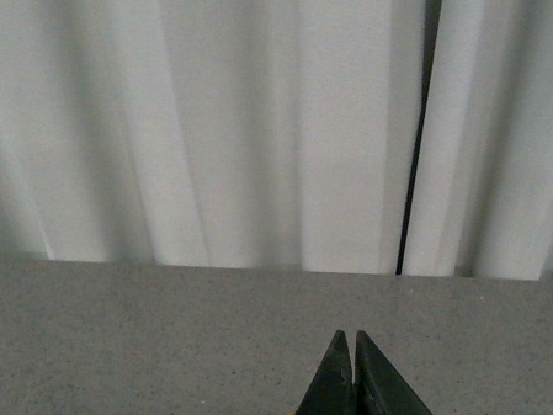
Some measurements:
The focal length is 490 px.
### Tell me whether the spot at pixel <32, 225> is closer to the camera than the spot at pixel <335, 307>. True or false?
False.

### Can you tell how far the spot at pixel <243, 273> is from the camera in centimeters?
About 61 cm.

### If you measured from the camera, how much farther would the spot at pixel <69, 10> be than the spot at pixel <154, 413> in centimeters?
Around 8 cm deeper.

